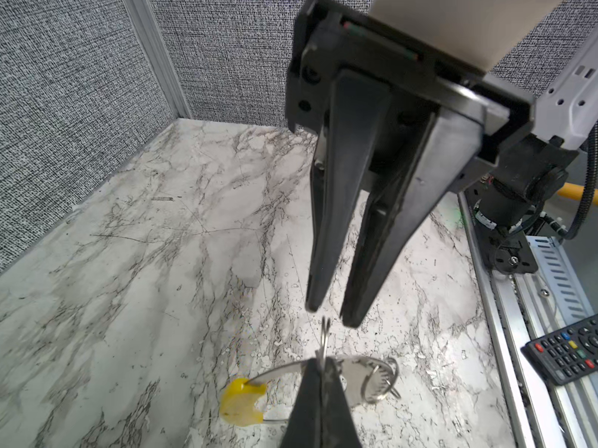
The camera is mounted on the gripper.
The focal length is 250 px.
side offset from the jaws to the black remote: Right 310 millimeters
the black remote depth along approach from the gripper tips: 134 millimeters
